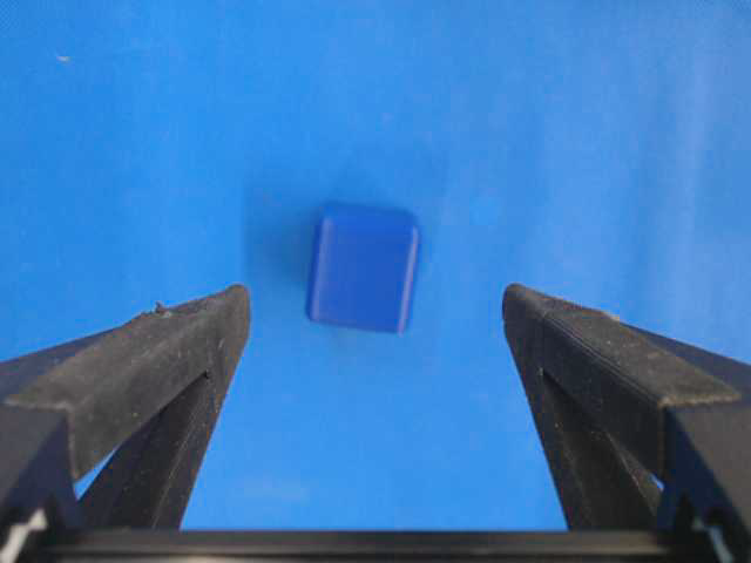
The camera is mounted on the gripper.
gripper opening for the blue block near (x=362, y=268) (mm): 38
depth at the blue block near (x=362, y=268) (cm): 28
